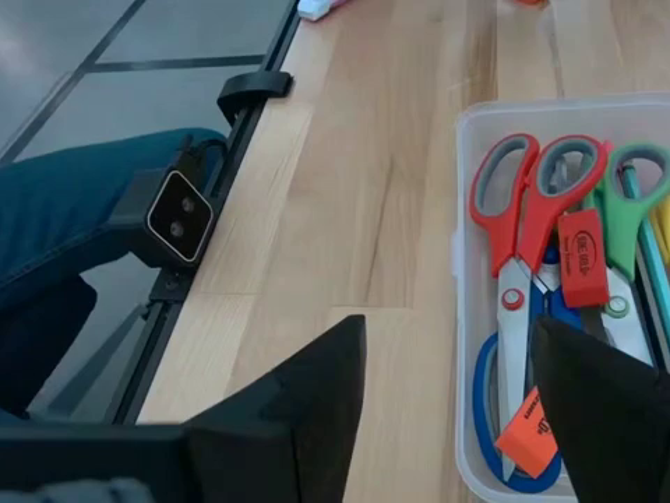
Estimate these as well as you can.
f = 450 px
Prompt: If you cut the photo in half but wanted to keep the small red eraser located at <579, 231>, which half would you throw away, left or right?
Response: left

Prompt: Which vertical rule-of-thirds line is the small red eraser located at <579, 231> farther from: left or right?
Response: left

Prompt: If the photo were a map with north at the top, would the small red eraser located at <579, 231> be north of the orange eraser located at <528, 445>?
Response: yes

